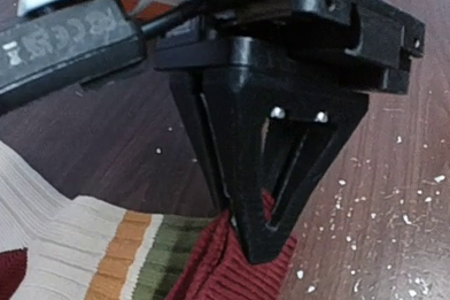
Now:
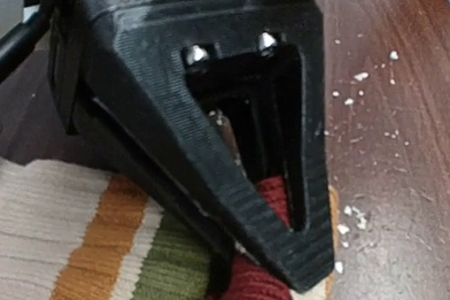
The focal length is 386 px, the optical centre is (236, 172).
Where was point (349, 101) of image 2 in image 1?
[428, 199]
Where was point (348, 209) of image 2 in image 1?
[418, 280]
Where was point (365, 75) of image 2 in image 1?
[442, 177]
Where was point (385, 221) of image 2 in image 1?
[440, 290]
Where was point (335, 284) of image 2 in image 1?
out of view
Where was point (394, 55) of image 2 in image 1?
out of view
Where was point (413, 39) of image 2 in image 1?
out of view
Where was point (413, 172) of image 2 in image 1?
out of view
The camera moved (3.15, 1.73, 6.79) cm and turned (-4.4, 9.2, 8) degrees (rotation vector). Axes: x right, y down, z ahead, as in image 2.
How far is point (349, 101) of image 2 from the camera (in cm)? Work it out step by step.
Match in image 1: (428, 199)
Lens distortion: too large to triangulate
Depth by eye ~ 17.3 cm
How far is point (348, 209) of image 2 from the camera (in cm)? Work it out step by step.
Match in image 1: (418, 280)
Lens distortion: too large to triangulate
Depth by eye ~ 13.8 cm
